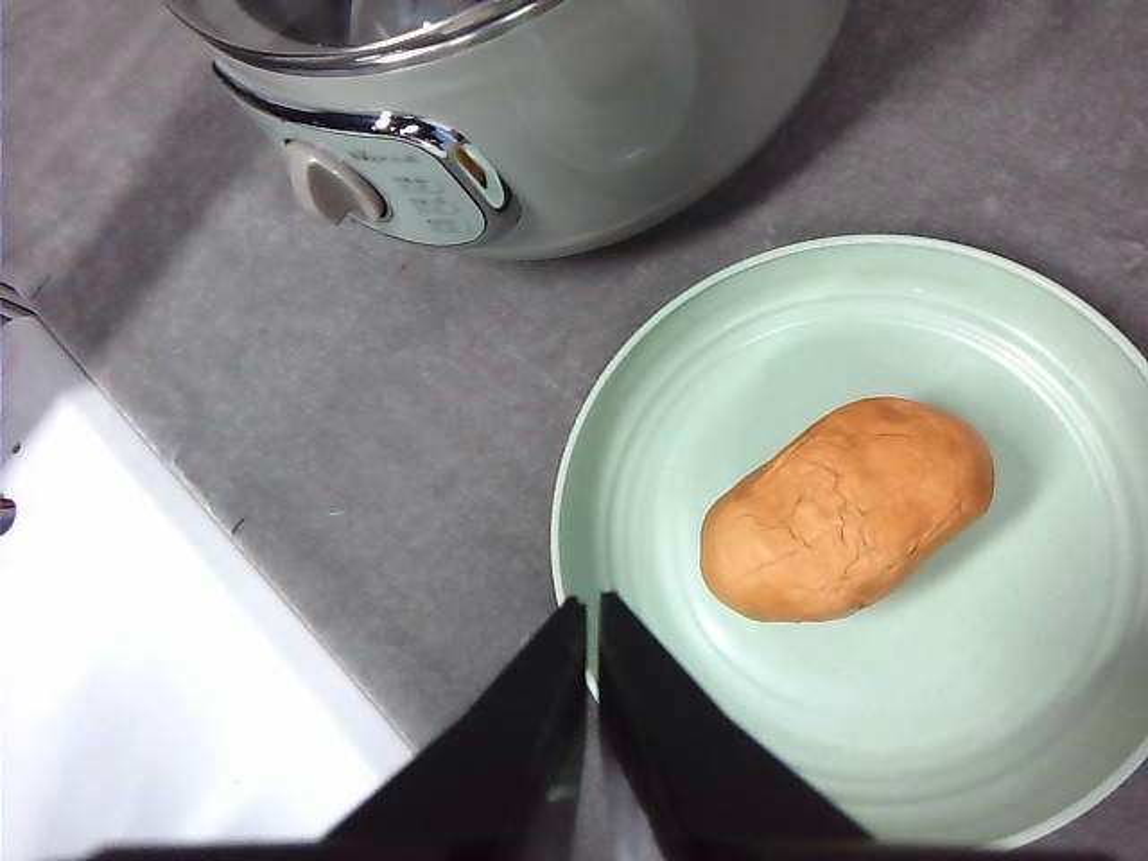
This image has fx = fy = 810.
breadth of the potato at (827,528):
5 centimetres
